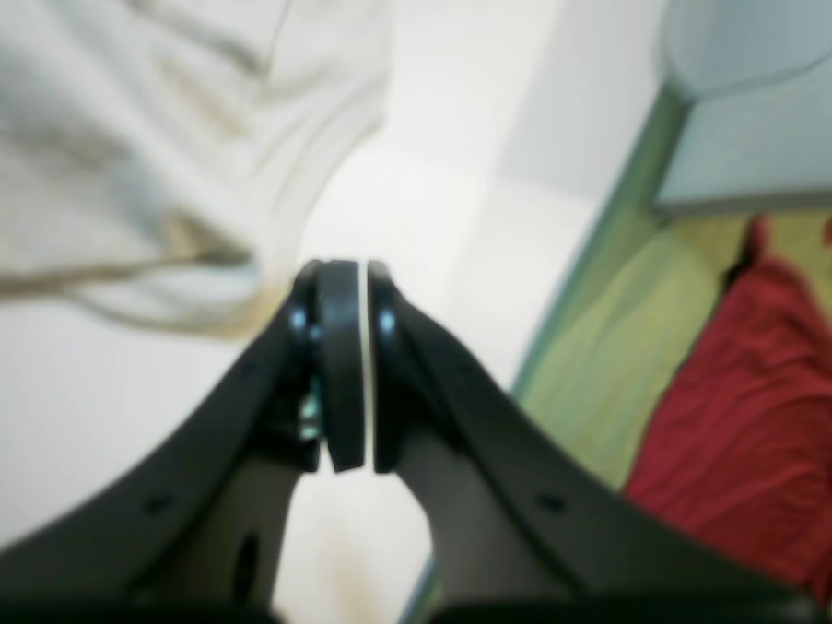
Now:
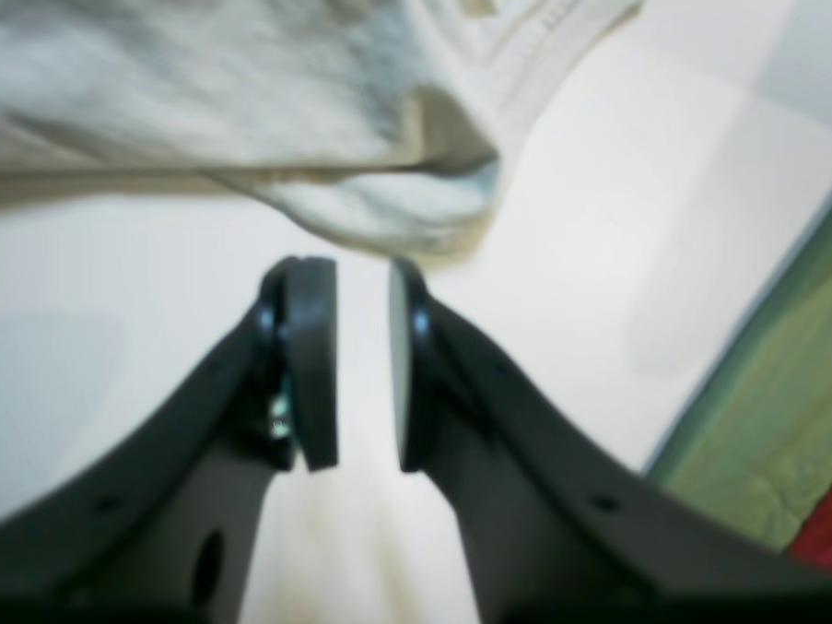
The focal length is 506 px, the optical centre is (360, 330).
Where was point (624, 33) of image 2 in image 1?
[370, 145]
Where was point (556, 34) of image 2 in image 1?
[312, 143]
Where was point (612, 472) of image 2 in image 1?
on the gripper
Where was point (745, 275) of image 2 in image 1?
[518, 315]
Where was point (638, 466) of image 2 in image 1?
hidden
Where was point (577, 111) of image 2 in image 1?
[342, 201]
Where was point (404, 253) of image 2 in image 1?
[197, 333]
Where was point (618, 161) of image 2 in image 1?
[387, 237]
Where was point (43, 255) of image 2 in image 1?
out of view
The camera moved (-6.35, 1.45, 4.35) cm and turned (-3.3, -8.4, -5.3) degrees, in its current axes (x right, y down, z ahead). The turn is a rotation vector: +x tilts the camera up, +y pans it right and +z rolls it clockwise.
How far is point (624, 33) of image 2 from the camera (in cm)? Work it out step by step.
Same point in image 1: (370, 145)
Lens distortion: small
With the camera's turn undone = (370, 145) rotated by (3.3, 8.4, 5.3) degrees = (465, 113)
Parallax in x = 465 − 624 = -159 px
Pixels from centre = 465 − 360 = 105 px
Depth = (focal length × move right − pixels from centre × move ahead) / parallax = (506 × (-6.35) − 105 × 4.35) / (-159) = (-3213.1 − 456.75) / (-159) = -3669.85 / (-159) = 23.1 cm
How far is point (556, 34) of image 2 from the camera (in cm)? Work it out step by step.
Same point in image 1: (312, 143)
Lens distortion: small
With the camera's turn undone = (312, 143) rotated by (3.3, 8.4, 5.3) degrees = (405, 109)
Parallax in x = 405 − 556 = -151 px
Pixels from centre = 405 − 360 = 45 px
Depth = (focal length × move right − pixels from centre × move ahead) / parallax = (506 × (-6.35) − 45 × 4.35) / (-151) = (-3213.1 − 195.75) / (-151) = -3408.85 / (-151) = 22.6 cm
